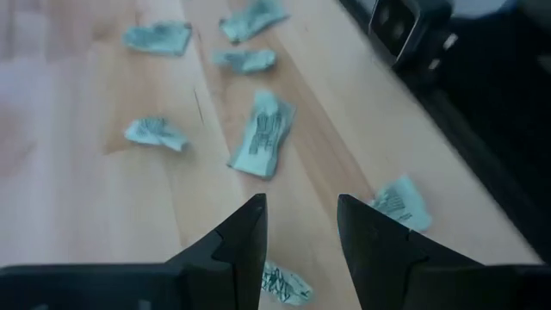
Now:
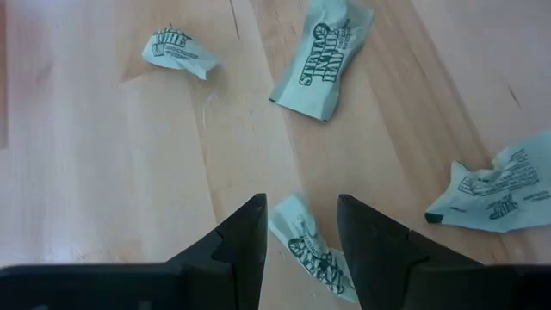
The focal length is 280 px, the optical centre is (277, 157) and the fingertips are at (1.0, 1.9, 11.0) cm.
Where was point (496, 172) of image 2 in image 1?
[377, 201]
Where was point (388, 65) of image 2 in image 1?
[307, 141]
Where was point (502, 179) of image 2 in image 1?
[381, 205]
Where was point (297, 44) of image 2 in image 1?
[246, 127]
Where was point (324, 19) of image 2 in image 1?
[263, 111]
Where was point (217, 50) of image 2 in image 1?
[187, 131]
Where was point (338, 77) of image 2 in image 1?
[275, 148]
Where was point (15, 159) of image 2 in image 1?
out of view
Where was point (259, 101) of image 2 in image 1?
[219, 166]
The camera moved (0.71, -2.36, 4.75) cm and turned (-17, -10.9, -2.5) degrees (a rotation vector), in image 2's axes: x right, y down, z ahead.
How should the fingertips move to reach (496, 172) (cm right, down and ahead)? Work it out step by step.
Same point in image 1: (377, 201)
Lens distortion: small
Corrected for the turn = (377, 201) rotated by (17, 10.9, 2.5) degrees = (441, 123)
Shift in x = 441 - 496 = -55 px
Pixels from centre = 441 - 277 = 164 px
Depth = (focal length × move right - pixels from centre × move ahead) / shift = (280 × 0.71 - 164 × 4.75) / (-55) = (198.8 - 779) / (-55) = -580.2 / (-55) = 10.5 cm
Right of the camera = (x - centre x) × depth / focal length = (496 - 277) × 10.5 / 280 = 8.2 cm
Down from the camera = (y - centre y) × depth / focal length = (172 - 157) × 10.5 / 280 = 0.6 cm
Offset = (right, down, depth) - fingertips = (8.2, 0.6, 10.5) - (1.0, 1.9, 11.0) = (7.2, -1.3, -0.5) cm
If I closed now, would that point be between the fingertips? no
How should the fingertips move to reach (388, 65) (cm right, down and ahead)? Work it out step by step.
Same point in image 1: (307, 141)
Lens distortion: small
Corrected for the turn = (307, 141) rotated by (17, 10.9, 2.5) degrees = (370, 54)
Shift in x = 370 - 388 = -18 px
Pixels from centre = 370 - 277 = 93 px
Depth = (focal length × move right - pixels from centre × move ahead) / shift = (280 × 0.71 - 93 × 4.75) / (-18) = (198.8 - 441.75) / (-18) = -242.95 / (-18) = 13.5 cm
Right of the camera = (x - centre x) × depth / focal length = (388 - 277) × 13.5 / 280 = 5.4 cm
Down from the camera = (y - centre y) × depth / focal length = (65 - 157) × 13.5 / 280 = -4.4 cm
Offset = (right, down, depth) - fingertips = (5.4, -4.4, 13.5) - (1.0, 1.9, 11.0) = (4.4, -6.3, 2.5) cm
If I closed now, would that point be between the fingertips? no
